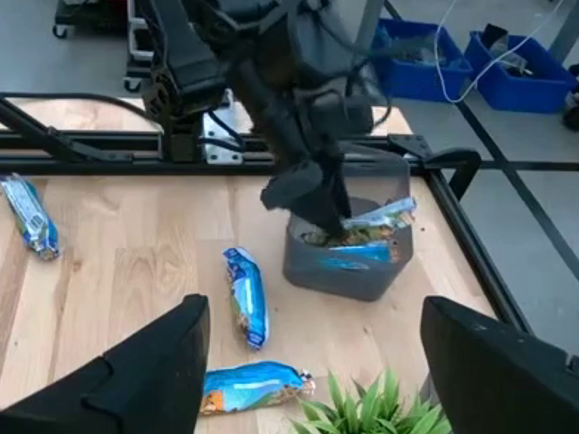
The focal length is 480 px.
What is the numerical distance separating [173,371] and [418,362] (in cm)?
48.3

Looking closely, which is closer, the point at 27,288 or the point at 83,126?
the point at 27,288

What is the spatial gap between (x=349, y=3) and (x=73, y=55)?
1.83 m

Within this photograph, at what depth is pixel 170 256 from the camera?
55.9cm

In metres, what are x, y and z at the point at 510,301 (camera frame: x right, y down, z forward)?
(0.260, 0.101, 0.572)

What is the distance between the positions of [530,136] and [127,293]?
251.4 centimetres

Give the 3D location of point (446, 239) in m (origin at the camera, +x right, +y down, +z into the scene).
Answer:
(0.211, 0.031, 0.654)

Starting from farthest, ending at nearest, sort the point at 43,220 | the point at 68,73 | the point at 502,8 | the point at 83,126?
the point at 502,8 > the point at 68,73 > the point at 83,126 > the point at 43,220

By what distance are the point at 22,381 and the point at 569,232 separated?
2.13 m

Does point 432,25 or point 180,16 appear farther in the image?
point 432,25

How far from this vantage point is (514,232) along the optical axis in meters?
1.96

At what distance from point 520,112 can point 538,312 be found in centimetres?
139.4

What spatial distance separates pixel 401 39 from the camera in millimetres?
2766

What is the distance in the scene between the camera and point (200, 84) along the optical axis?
1.815 ft

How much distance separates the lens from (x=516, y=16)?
3.44 meters

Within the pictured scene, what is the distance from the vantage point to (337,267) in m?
0.54

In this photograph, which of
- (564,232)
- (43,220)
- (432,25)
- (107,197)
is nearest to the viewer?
(43,220)

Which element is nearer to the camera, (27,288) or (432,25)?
(27,288)

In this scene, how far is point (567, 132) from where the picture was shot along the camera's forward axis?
2.62 meters

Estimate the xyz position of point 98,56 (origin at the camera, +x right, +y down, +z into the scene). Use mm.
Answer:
(-935, -780, 2323)

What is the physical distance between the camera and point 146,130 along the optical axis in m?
0.71

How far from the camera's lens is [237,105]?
0.77 metres

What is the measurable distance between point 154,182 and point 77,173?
0.329 feet
